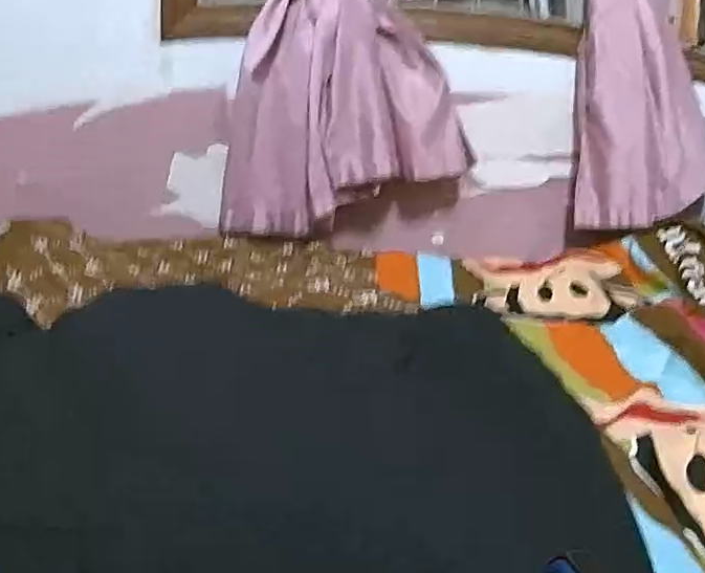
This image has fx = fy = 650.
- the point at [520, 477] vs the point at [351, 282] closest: the point at [520, 477]
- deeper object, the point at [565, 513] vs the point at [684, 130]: the point at [684, 130]
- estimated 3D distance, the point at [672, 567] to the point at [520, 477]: 139 mm
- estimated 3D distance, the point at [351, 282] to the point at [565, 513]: 516 mm
